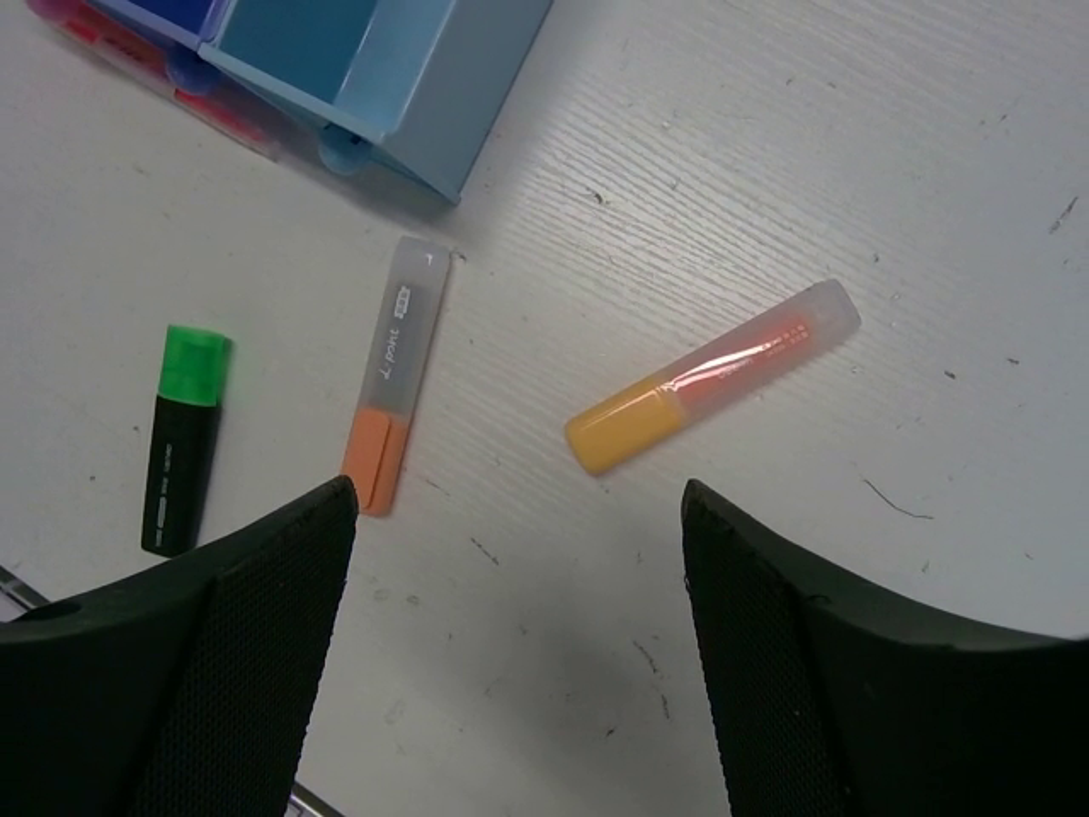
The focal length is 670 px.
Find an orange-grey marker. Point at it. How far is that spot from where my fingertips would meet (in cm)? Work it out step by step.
Where the fingertips would meet: at (516, 493), depth: about 14.9 cm
Orange-grey marker: at (395, 375), depth: about 27.6 cm
Ahead = object depth - fingertip depth = 27.6 - 14.9 = 12.7 cm
Right of the fingertips: about -5.6 cm
Down from the fingertips: about -3.5 cm
Total distance = sqrt(ahead^2 + right^2 + down^2) = sqrt(12.7^2 + (-5.6)^2 + (-3.5)^2) = 14.3 cm
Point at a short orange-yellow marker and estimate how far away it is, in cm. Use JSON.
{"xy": [706, 378], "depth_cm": 25.1}
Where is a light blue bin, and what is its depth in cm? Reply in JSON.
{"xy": [392, 68], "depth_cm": 28.0}
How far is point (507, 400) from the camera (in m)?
0.280
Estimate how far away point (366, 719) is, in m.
0.298
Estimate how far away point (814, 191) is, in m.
0.254
